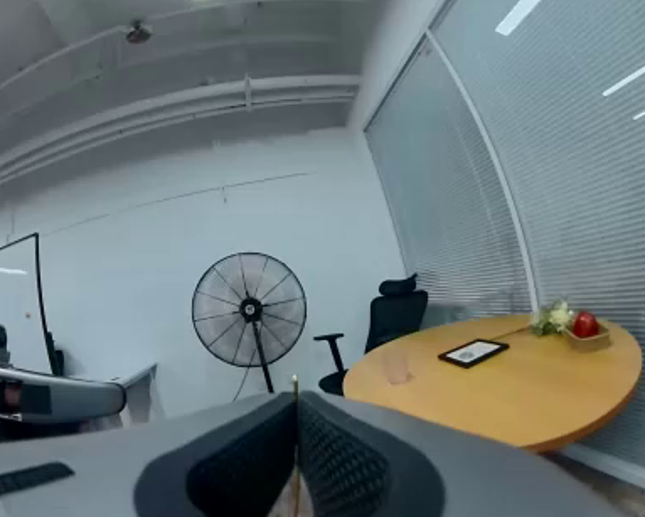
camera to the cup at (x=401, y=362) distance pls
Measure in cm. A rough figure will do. 75
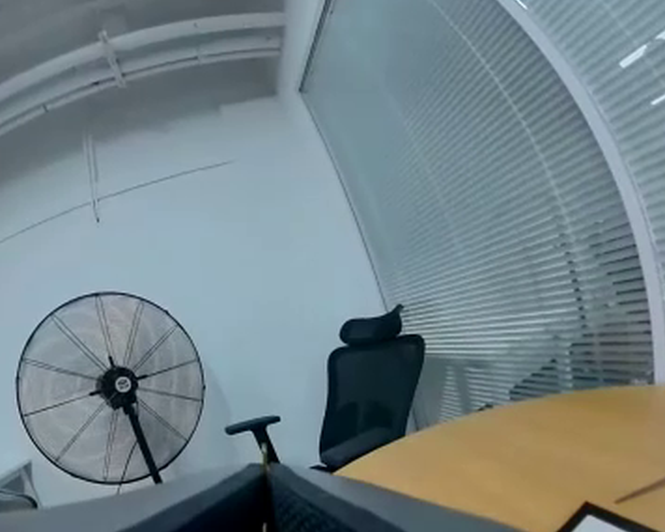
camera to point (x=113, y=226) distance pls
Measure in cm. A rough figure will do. 129
